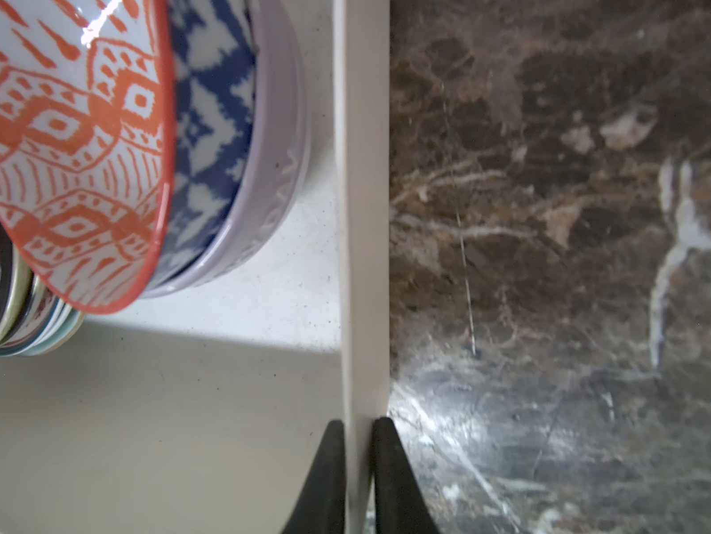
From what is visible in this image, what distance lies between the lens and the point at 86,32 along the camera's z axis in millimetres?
126

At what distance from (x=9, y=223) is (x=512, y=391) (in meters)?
0.214

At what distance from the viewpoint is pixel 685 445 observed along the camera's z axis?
0.112 m

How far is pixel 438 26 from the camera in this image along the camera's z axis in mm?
119

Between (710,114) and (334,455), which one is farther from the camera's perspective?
(710,114)

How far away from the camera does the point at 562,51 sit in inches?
4.24

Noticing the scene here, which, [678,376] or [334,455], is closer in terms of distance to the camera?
[334,455]

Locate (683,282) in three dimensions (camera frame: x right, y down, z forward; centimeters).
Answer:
(11.9, 0.5, 10.5)

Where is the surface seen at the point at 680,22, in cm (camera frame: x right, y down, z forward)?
(10.8, -7.6, 9.7)

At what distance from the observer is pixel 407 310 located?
0.455ft

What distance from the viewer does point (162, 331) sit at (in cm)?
17.7

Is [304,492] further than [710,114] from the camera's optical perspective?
No

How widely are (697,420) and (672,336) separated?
0.031 metres

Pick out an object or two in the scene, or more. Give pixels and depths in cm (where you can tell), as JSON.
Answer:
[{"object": "lavender bowl", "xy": [267, 185]}, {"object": "red-white bowl", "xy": [64, 138], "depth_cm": 13.4}]

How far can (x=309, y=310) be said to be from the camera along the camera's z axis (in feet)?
0.485

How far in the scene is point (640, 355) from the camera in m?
0.113

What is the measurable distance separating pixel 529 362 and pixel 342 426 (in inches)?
3.39

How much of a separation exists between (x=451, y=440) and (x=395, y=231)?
9.5 centimetres
